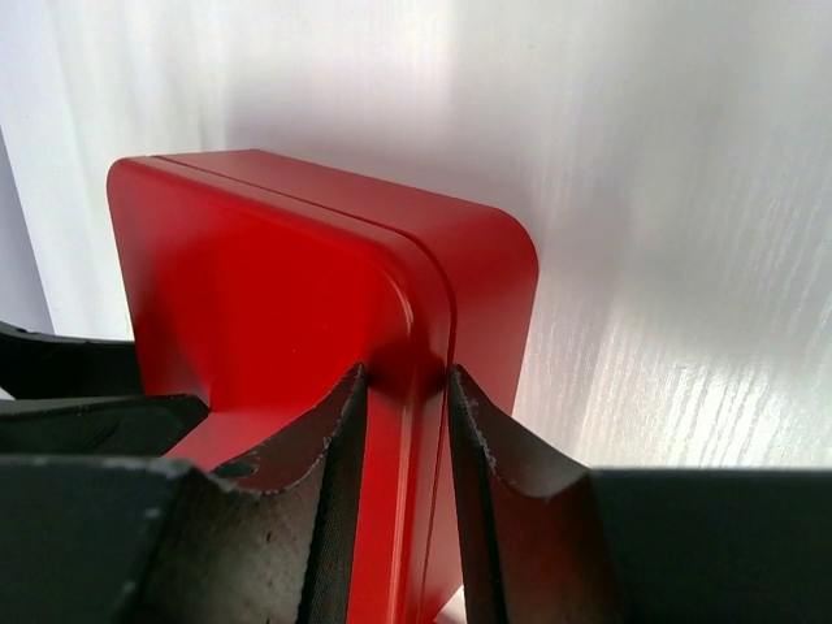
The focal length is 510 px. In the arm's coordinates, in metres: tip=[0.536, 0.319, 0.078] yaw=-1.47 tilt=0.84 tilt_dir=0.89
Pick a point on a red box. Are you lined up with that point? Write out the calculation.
Red box: at (276, 272)
Going straight down, the gripper lands at: (408, 372)
Gap right in the image ≈ -0.048 m
Gap up in the image ≈ 0.024 m
Image right, in the arm's axes = (cos(yaw), sin(yaw)) = (cos(-1.47), sin(-1.47)) = (0.101, -0.995)
Image up, in the arm's axes = (-sin(yaw), cos(yaw)) = (0.995, 0.101)
Move = gap right × image right + gap up × image up = -0.048 × (0.101, -0.995) + 0.024 × (0.995, 0.101) = (0.019, 0.050) m
New position = tip + move = (0.536, 0.319) + (0.019, 0.050) = (0.555, 0.369) m
Distance to move = √(0.019² + 0.050²) = 0.053 m
Lined up (within 0.02 m)? 0.053 ≥ 0.02, so no
